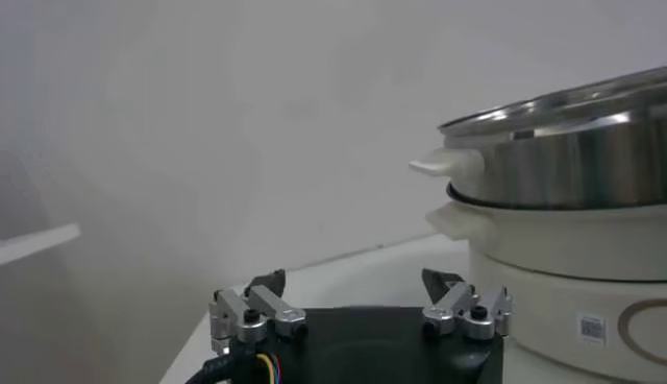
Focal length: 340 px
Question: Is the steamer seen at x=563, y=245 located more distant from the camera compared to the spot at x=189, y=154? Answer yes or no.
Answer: No.

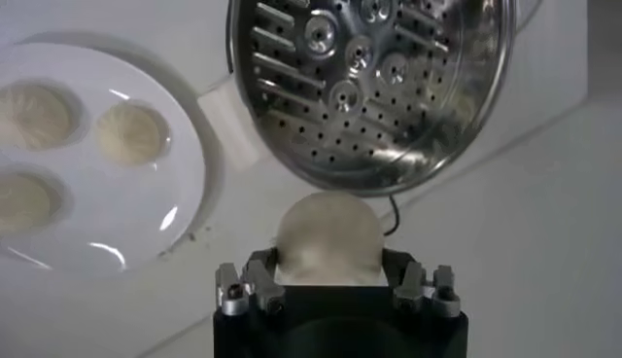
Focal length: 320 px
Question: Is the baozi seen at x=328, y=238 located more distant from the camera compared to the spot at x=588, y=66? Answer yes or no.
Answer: No.

